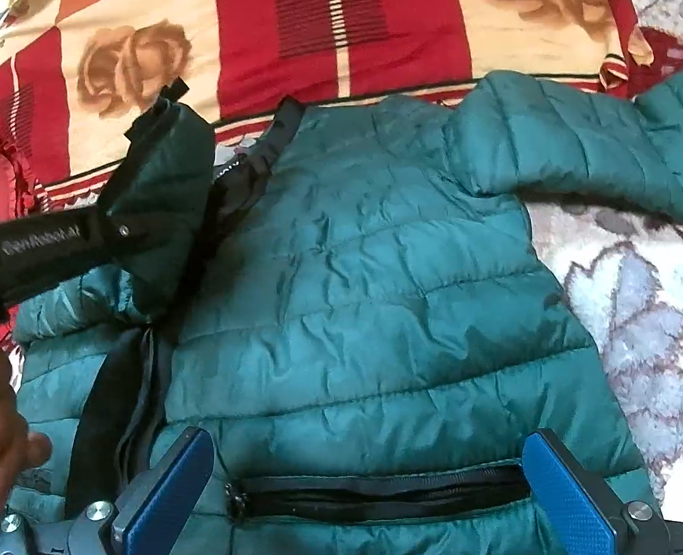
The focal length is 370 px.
If you stretched a string from point <403, 14> straight to point <643, 142>, how long would it be (centimetres)? Roughly is fine.
28
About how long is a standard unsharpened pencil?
A standard unsharpened pencil is about 19 centimetres long.
Judging from the image, how far is the teal quilted jacket at <372, 291> from point <240, 449> (centimetres)? Roughly is fine.
9
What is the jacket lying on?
patterned blankets
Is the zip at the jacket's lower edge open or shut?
open
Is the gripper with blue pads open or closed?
open
Who is nearer to the camera, point <240, 449> or the teal quilted jacket at <372, 291>?
point <240, 449>
Could you work out the distance between point <481, 209> and point <542, 297> (centimetres)? Roughly is fine.
7
